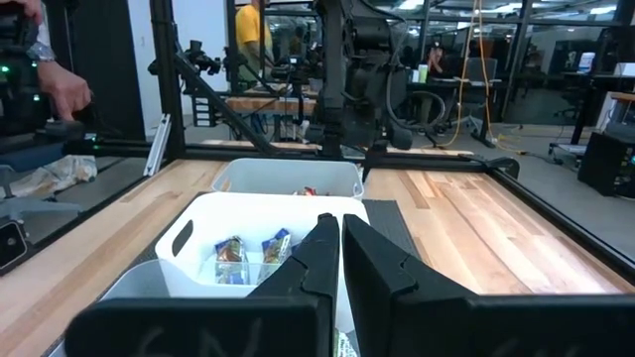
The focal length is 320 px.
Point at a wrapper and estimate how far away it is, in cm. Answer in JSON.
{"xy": [232, 269], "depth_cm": 34.0}
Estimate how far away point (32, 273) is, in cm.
36.1
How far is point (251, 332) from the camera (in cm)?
3.4
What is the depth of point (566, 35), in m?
3.859
